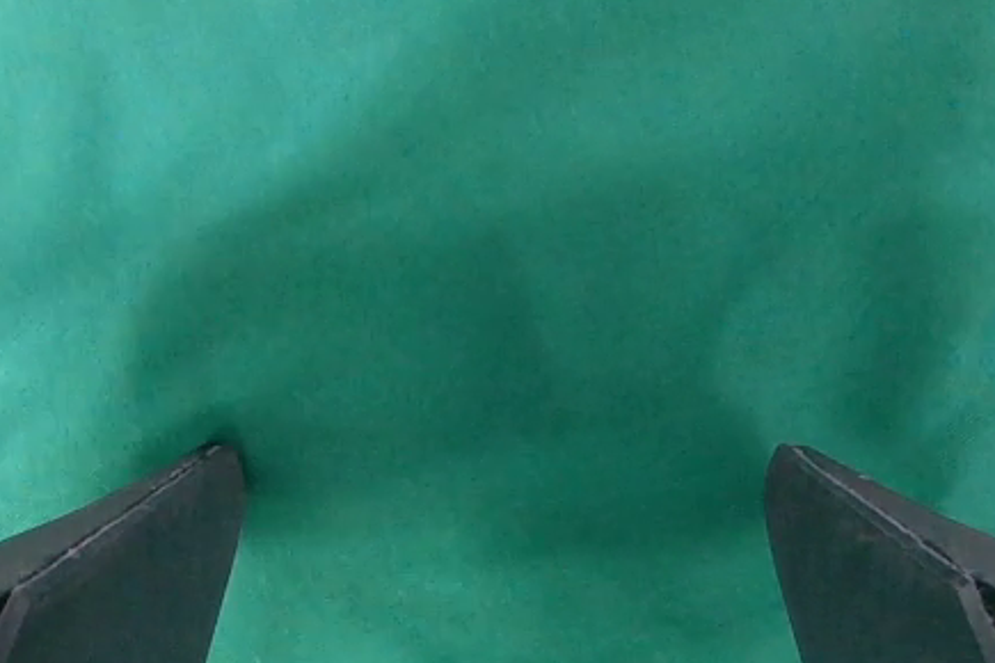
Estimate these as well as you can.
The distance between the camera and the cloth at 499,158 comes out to 5.3 inches.
